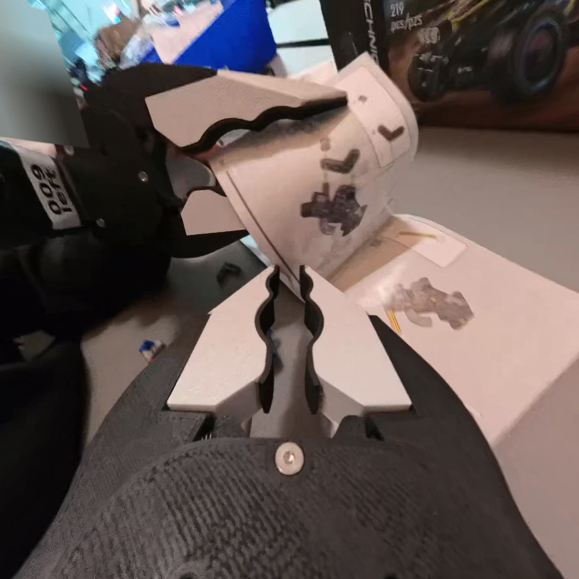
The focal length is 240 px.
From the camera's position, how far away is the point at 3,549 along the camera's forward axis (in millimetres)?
171

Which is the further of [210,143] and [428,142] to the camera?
[428,142]

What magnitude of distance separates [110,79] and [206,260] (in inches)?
7.14

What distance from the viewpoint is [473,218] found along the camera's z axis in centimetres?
16.4

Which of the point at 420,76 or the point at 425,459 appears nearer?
the point at 425,459

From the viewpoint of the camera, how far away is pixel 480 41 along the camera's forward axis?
158 millimetres

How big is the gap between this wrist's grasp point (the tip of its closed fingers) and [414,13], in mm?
198

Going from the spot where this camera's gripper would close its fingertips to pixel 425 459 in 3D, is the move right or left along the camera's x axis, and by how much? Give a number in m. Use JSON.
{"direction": "right", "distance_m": 0.029}

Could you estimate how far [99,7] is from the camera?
126.00 inches

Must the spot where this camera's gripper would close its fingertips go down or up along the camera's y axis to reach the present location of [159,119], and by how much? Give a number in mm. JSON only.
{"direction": "up", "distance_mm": 74}

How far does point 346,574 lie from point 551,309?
16.4 centimetres

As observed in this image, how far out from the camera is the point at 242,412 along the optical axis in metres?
0.070

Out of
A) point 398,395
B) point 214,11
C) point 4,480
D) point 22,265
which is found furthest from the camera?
point 214,11

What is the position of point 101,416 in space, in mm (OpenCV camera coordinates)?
(-190, 128, 245)

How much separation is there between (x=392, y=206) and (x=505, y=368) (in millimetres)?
128

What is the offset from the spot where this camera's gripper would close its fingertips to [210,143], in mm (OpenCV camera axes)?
(-44, -67, -17)

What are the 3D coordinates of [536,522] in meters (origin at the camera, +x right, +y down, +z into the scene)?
(0.104, 0.098, 0.102)

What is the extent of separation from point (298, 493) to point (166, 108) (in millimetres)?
165

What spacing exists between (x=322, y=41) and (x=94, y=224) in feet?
1.695

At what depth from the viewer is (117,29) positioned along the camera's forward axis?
1.217 meters

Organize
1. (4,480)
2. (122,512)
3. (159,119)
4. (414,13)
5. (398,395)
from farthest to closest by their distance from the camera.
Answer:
(4,480), (414,13), (159,119), (398,395), (122,512)

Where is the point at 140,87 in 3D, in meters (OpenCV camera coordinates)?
(-0.075, -0.101, 0.122)

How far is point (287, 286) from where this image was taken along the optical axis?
217 mm

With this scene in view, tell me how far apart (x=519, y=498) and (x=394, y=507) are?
117mm

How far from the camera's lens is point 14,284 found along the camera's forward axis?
26.2 centimetres

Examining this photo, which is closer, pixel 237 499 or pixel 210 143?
pixel 237 499

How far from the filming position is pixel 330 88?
0.124m
